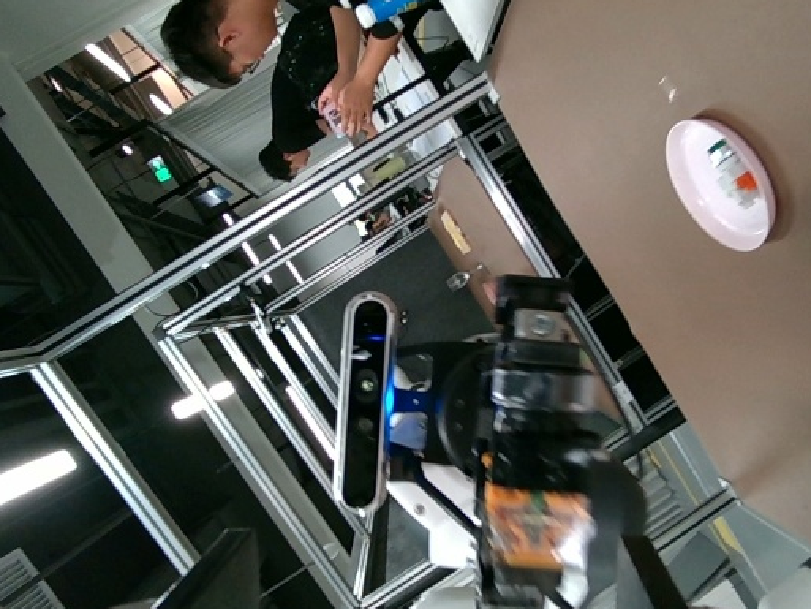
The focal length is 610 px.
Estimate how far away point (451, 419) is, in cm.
30.2
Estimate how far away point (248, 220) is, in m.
1.372
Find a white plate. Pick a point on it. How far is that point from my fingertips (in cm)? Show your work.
Where the fingertips would meet: pixel (442, 548), depth ≈ 16.4 cm
White plate: pixel (740, 226), depth ≈ 75.2 cm
Ahead = object depth − fingertip depth = 75.2 − 16.4 = 58.8 cm
Right of the fingertips ≈ 32.9 cm
Down from the fingertips ≈ -18.1 cm
Total distance = √(ahead² + right² + down²) = √(58.8² + 32.9² + (-18.1)²) = 69.8 cm
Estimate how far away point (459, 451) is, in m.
0.300
